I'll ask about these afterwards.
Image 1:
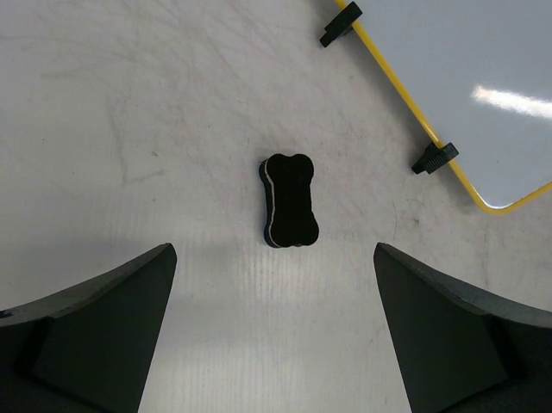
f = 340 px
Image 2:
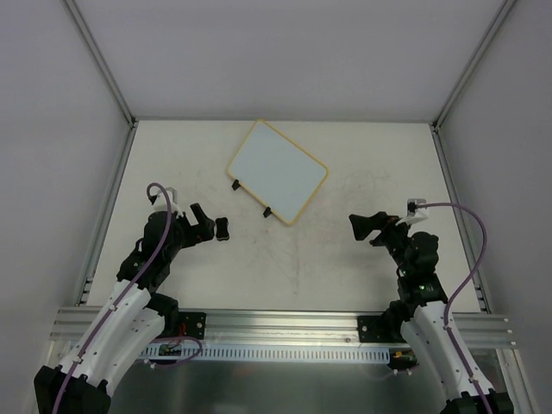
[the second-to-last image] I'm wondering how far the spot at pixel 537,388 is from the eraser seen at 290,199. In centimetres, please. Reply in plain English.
They're about 20 centimeters apart.
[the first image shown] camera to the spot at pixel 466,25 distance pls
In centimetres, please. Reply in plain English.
It's roughly 27 centimeters from the lens.
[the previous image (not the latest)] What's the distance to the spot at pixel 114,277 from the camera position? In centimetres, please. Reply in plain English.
Close to 10 centimeters.
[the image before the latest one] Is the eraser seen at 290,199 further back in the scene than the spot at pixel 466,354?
yes
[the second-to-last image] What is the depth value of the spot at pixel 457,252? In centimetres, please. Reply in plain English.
Looks like 33 centimeters.
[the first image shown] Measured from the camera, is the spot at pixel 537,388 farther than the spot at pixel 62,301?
no
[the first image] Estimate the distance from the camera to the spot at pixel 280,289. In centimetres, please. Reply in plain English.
Somewhere near 26 centimeters.
